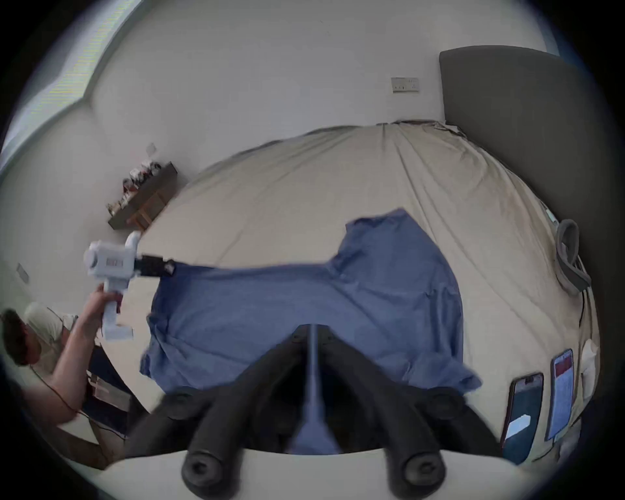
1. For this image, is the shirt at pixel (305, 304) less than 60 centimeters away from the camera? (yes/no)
Yes.
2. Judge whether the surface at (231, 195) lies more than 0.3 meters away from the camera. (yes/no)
Yes.
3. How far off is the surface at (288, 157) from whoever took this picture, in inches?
Approx. 25.0 inches.
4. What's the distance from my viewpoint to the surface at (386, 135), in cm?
Approx. 61.6 centimeters.
